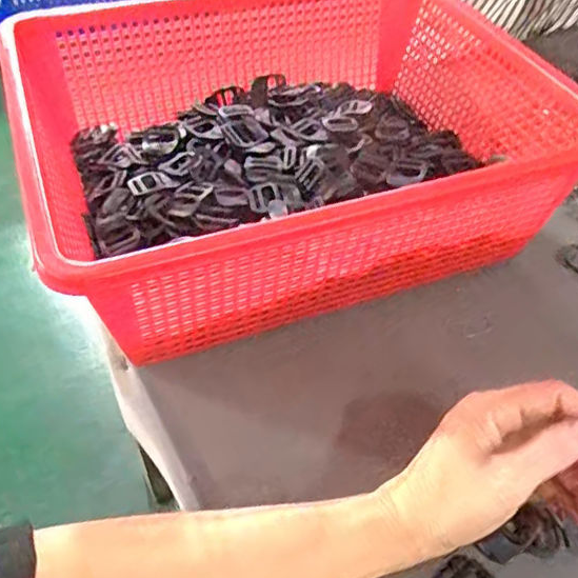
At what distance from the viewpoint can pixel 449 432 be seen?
316 mm

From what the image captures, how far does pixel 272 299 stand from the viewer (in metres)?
0.40

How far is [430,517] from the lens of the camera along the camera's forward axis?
29.0cm

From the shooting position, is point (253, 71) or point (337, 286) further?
point (253, 71)

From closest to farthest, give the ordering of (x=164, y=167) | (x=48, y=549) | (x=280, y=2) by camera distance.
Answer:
(x=48, y=549) → (x=164, y=167) → (x=280, y=2)

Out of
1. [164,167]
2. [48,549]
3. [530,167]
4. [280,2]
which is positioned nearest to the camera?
[48,549]

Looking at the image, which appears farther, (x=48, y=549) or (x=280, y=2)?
(x=280, y=2)

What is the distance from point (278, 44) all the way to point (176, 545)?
0.47m

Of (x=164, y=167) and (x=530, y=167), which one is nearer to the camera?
(x=530, y=167)

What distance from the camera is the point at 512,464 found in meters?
0.29

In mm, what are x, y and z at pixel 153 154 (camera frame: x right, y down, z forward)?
(-114, -113, 511)

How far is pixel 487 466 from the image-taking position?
29.1 centimetres

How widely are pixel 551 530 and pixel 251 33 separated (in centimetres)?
48.1

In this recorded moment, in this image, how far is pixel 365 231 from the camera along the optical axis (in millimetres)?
373

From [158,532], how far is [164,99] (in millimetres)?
418

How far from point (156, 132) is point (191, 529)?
344mm

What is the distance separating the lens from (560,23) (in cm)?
80.9

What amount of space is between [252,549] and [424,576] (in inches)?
4.11

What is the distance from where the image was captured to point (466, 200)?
1.266 feet

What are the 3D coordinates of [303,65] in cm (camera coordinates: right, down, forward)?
(1.5, -22.7, 61.8)

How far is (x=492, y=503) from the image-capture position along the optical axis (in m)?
0.29

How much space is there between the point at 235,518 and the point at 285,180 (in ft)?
0.88

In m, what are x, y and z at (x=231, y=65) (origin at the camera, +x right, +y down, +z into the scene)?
(-0.056, -0.216, 0.587)
